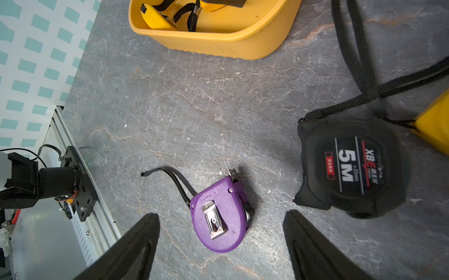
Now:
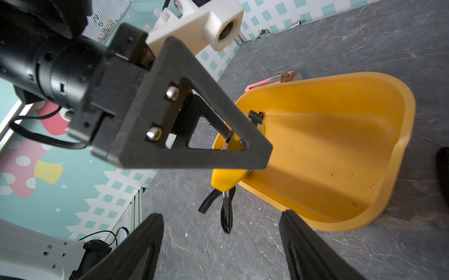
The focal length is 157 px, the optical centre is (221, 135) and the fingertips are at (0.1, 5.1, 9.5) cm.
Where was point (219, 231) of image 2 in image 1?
[157, 109]
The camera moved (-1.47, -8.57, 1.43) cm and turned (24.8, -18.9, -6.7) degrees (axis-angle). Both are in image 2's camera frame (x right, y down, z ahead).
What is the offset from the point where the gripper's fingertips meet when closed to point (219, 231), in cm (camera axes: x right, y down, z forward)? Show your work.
Same point in image 1: (157, 109)
Lens distortion: small, but non-square pixels can throw off triangulation
Depth by eye ≈ 28.5 cm
Right of the camera ≈ -0.4 cm
Down from the camera ≈ 16.3 cm
From the fingertips = (right, down, depth) − fingertips = (-0.4, 16.3, 28.5) − (0.1, 5.1, 9.5) = (-0.5, 11.2, 19.0) cm
Would the fingertips close on that exact spot? no
